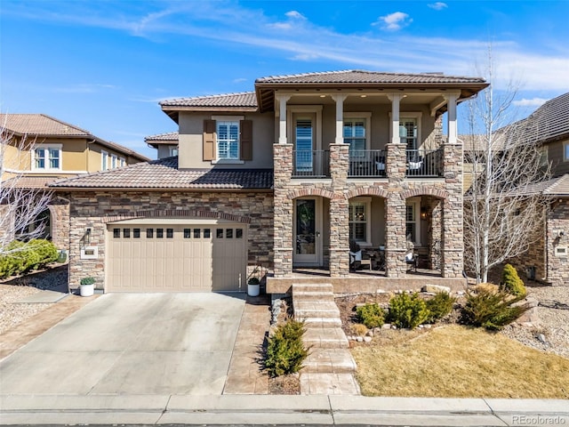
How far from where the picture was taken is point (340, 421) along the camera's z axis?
18.0ft

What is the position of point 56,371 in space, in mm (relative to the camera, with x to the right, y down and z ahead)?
(-4922, 3406, 6996)

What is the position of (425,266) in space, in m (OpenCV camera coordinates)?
(5.84, 2.19, 13.44)

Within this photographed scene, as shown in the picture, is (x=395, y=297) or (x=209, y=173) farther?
(x=209, y=173)

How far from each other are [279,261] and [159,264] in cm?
495

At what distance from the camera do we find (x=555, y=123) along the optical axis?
1603 centimetres

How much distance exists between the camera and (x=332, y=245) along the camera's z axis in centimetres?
1120

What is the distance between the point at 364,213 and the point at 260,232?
176 inches

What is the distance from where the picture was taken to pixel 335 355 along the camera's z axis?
746 centimetres

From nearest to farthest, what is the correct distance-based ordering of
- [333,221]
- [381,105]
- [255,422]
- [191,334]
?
[255,422]
[191,334]
[333,221]
[381,105]

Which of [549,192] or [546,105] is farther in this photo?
[546,105]

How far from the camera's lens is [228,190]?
12.4 metres

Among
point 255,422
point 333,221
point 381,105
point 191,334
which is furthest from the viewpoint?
point 381,105

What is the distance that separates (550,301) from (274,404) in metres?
11.1

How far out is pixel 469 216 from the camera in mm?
13836

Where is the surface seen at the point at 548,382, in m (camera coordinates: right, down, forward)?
(5.45, 3.50, 6.71)

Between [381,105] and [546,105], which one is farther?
[546,105]

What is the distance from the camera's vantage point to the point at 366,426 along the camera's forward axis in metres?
5.40

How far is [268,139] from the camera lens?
14.2 m

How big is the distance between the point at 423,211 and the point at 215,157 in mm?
9256

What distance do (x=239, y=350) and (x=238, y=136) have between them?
9.24 metres

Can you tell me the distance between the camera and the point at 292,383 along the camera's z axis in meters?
6.55

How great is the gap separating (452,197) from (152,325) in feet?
34.8
